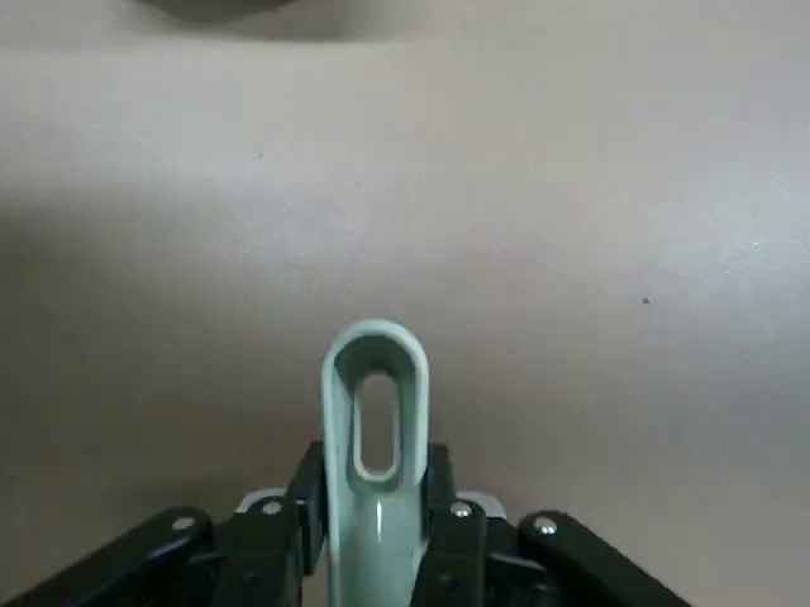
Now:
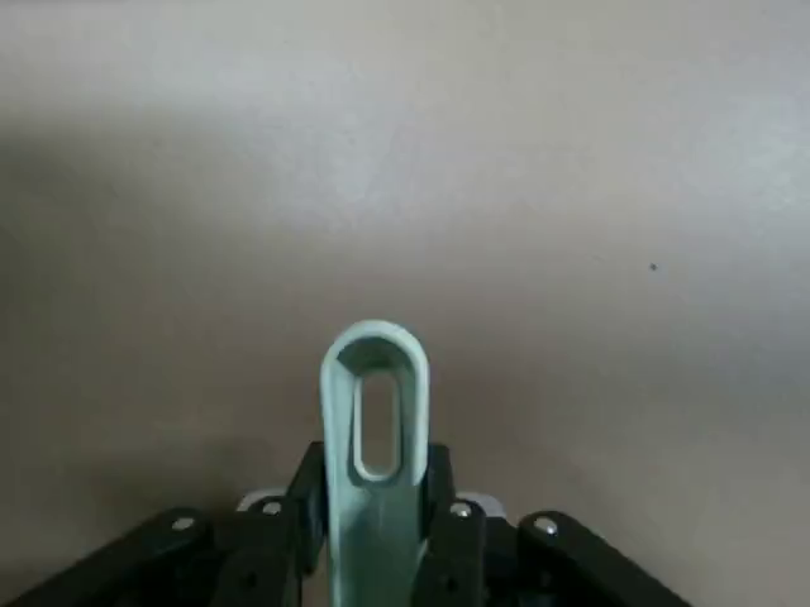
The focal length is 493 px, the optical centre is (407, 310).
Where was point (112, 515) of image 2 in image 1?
hidden
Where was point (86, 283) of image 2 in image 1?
[74, 316]
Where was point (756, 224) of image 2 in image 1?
[731, 263]
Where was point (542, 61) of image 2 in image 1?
[532, 119]
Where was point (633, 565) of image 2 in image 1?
on the gripper
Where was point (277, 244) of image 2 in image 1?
[282, 278]
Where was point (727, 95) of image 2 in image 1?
[693, 153]
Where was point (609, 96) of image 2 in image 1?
[593, 150]
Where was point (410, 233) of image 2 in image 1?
[415, 268]
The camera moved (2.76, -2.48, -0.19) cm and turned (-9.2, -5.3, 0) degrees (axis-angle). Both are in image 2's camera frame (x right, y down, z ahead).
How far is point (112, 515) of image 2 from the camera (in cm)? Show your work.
Same point in image 1: hidden, so can't triangulate
Depth by eye: about 26.2 cm
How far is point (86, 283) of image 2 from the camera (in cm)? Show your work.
Same point in image 1: (74, 316)
Lens distortion: small
With the camera's turn undone = (74, 316) rotated by (9.2, 5.3, 0) degrees = (134, 238)
Shift in x = 134 - 86 = 48 px
Pixels from centre = 134 - 407 = -273 px
Depth = (focal length * move right - pixels from centre * move ahead) / shift = (493 * 2.76 - (-273) * (-0.19)) / 48 = (1360.68 - 51.87) / 48 = 1308.81 / 48 = 27.3 cm
